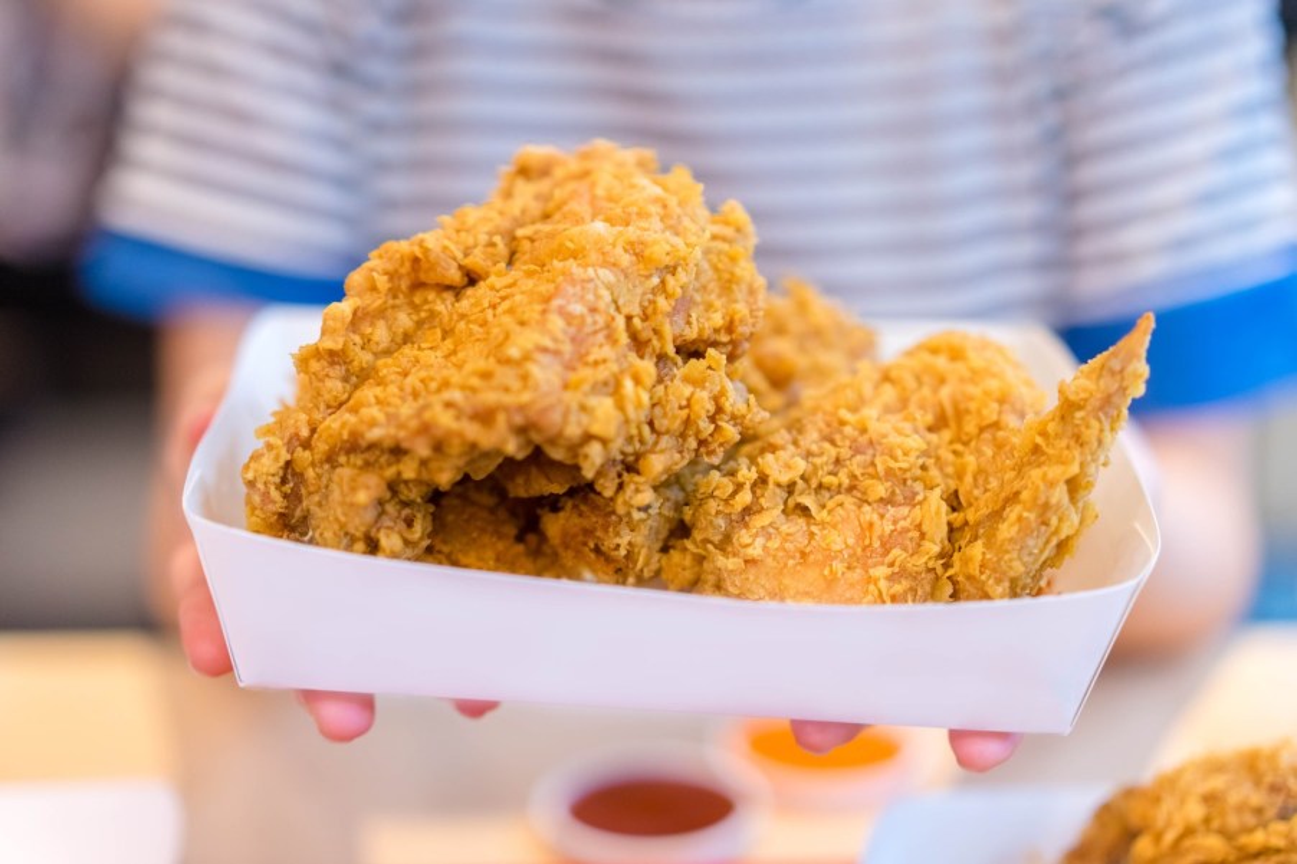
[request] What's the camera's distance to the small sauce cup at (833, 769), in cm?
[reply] 52.2 cm
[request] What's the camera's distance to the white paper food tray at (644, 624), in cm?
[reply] 34.3 cm
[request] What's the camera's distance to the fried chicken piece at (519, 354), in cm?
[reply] 33.6 cm
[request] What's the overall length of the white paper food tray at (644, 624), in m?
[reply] 0.174 m
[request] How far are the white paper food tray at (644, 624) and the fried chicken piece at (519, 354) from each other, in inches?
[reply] 2.2 in
